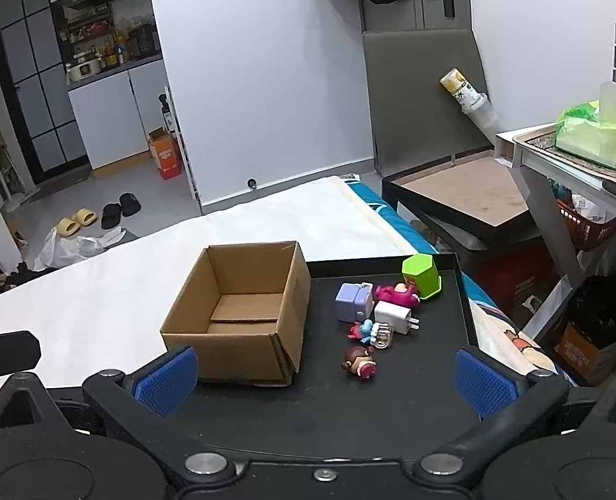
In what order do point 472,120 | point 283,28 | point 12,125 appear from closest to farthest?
point 472,120, point 283,28, point 12,125

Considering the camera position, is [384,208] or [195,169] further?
[195,169]

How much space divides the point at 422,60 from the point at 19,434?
45.90 inches

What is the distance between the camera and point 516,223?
2.252 ft

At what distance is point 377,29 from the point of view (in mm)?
1593

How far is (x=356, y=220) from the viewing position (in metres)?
0.81

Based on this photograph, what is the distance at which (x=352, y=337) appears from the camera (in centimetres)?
54.4

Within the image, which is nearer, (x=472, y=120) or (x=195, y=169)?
(x=472, y=120)

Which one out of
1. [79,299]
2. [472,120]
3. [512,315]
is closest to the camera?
[79,299]

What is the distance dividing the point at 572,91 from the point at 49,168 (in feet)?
12.53

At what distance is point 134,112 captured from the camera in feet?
8.73

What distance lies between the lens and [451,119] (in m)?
1.06

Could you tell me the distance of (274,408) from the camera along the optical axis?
0.47m

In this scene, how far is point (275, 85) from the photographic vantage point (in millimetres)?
1743

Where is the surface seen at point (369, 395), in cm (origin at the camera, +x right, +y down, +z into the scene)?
(7.5, 18.0, 46.8)

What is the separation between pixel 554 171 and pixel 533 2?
0.69 meters

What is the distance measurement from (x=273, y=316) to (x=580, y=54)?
90.6cm

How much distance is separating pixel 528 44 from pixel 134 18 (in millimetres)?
2998

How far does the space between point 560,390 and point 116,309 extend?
0.76m

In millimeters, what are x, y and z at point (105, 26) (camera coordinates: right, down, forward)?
(-1681, -1827, 2607)

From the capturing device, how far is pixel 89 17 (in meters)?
2.53

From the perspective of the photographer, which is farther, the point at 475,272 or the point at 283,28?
the point at 283,28

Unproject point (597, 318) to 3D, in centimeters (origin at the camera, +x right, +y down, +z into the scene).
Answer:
(62.9, 14.9, 69.8)
